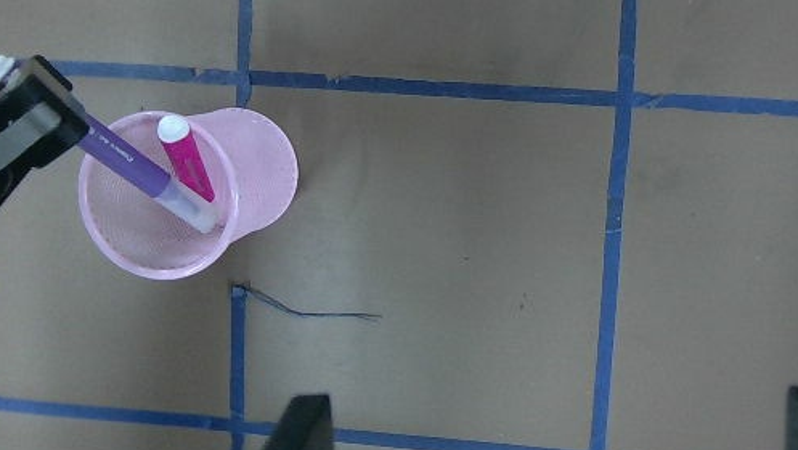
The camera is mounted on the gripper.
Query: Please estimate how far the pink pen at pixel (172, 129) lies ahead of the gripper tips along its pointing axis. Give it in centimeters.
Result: About 22.4 centimeters along the axis.
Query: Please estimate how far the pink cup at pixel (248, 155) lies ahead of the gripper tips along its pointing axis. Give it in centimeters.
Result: About 26.3 centimeters along the axis.
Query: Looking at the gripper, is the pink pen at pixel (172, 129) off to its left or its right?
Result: Left, as far as I can tell.
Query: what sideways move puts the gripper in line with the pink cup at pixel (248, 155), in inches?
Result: About 6.1 inches left, I think.
